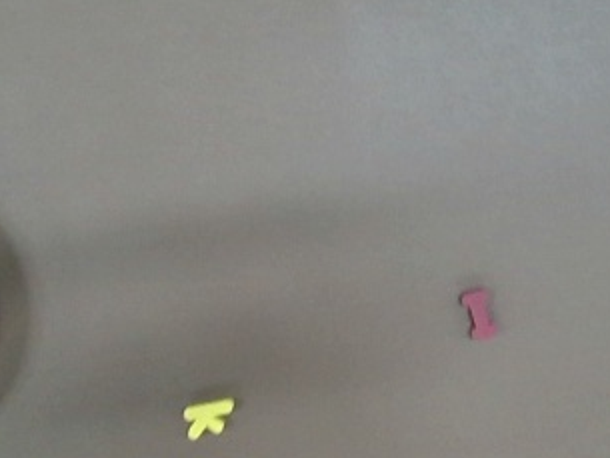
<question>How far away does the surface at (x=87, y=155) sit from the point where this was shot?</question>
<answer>51.6 cm</answer>
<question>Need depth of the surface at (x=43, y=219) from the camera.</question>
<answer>52.4 cm</answer>
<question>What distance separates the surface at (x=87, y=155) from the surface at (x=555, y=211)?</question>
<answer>30.9 cm</answer>
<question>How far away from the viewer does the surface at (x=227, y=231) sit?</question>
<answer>51.5 cm</answer>
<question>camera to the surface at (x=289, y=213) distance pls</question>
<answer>51.1 cm</answer>
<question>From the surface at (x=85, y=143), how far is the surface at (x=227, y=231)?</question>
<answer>11.1 cm</answer>
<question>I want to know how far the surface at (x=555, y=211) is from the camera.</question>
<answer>49.7 cm</answer>
